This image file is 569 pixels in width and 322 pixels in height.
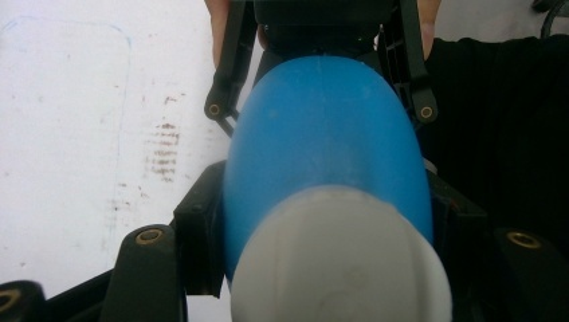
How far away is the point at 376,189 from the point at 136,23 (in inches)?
15.98

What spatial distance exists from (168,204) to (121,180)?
2.71 inches

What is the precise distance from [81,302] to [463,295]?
93mm

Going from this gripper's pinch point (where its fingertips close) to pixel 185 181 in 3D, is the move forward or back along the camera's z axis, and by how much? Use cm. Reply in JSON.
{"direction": "forward", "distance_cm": 25.0}

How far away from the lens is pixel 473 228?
0.242 ft

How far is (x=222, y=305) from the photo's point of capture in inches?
14.36

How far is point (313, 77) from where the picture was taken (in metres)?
0.08

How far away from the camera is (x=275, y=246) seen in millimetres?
57

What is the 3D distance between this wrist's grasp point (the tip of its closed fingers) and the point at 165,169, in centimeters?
29.8

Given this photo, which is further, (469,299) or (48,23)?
(48,23)

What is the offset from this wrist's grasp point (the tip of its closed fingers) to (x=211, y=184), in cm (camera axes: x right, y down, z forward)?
(-3.2, 0.0, -2.5)

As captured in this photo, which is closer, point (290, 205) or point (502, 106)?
point (290, 205)

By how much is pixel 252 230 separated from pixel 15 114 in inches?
18.41

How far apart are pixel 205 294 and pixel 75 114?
39.7cm

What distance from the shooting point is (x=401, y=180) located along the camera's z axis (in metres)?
0.07

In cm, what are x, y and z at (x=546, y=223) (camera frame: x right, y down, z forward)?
(27.3, 6.4, 30.1)

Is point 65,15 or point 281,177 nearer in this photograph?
point 281,177

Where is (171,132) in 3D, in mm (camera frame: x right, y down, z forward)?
(-142, -37, 364)

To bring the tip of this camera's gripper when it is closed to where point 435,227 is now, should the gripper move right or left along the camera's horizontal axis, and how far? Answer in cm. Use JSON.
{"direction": "right", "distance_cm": 3.3}

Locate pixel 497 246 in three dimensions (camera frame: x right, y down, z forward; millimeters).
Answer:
(49, 19, 66)

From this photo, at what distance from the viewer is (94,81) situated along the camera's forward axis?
37.0 cm

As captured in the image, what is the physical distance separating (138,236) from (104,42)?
15.49 inches

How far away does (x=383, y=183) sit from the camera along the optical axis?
0.07 metres

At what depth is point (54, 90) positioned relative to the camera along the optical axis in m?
0.37

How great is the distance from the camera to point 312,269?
55 mm
